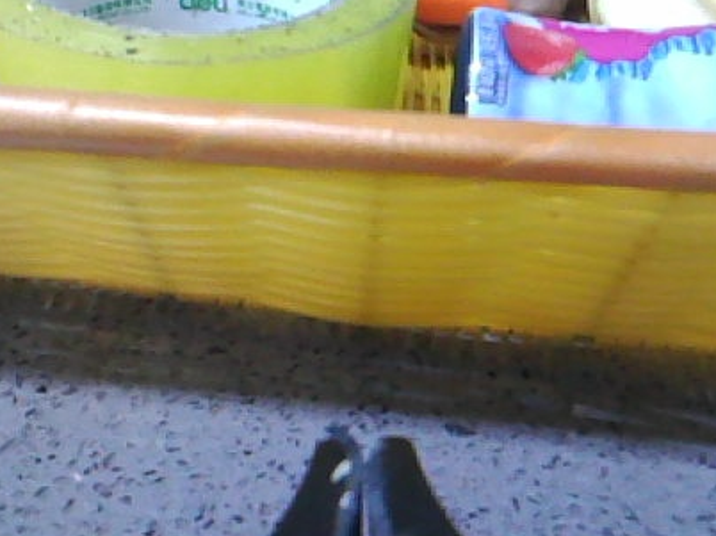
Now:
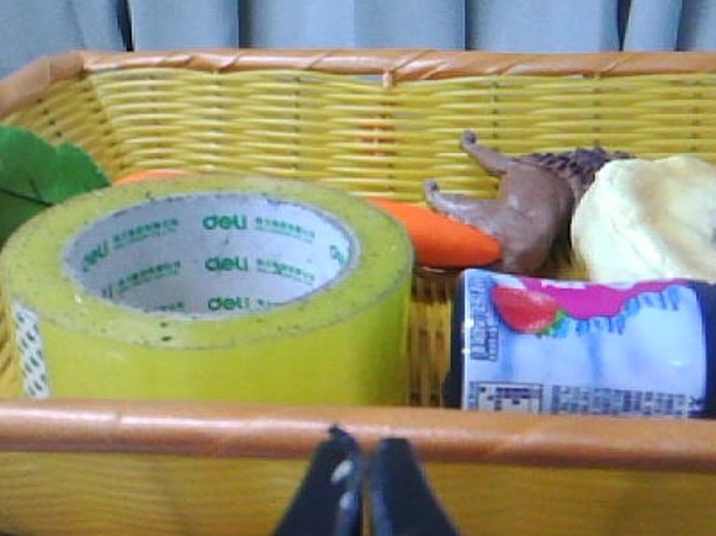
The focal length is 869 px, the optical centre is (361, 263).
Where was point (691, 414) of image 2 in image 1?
hidden
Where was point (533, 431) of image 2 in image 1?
[557, 140]
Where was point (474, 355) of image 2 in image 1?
[480, 98]
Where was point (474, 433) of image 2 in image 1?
[489, 139]
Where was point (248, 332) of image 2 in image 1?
[226, 50]
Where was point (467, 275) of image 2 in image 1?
[477, 12]
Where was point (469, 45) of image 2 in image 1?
out of view
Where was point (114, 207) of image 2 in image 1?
out of view
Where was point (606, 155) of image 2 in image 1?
out of view
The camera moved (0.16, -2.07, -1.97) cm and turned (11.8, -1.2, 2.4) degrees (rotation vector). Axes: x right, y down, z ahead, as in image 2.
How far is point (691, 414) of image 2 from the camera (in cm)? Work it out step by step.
Match in image 1: hidden, so can't triangulate
Depth ≈ 21.5 cm
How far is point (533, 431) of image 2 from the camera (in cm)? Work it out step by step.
Match in image 1: (557, 140)
Lens distortion: small
With the camera's turn undone = (557, 140) rotated by (-11.8, 1.2, -2.4) degrees = (573, 311)
Parallax in y = 311 − 431 = -120 px
Pixels from centre = 311 − 263 = 48 px
Depth = (focal length × move down − pixels from centre × move ahead) ÷ parallax = (869 × (-2.07) − 48 × (-1.97)) ÷ (-120) = (-1798.83 − (-94.56)) ÷ (-120) = -1704.27 ÷ (-120) = 14.2 cm
